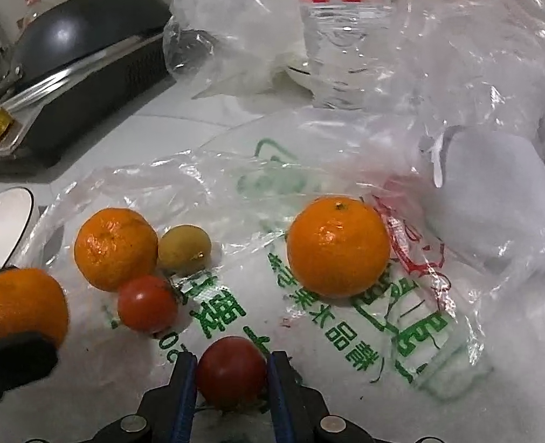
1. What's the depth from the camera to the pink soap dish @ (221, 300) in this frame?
I'd need a view that shows the pink soap dish, and this one doesn't.
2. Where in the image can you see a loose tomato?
(147, 302)
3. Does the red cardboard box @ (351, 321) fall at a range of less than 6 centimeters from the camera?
This image doesn't seem to have a red cardboard box in it.
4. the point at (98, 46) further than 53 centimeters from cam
Nope
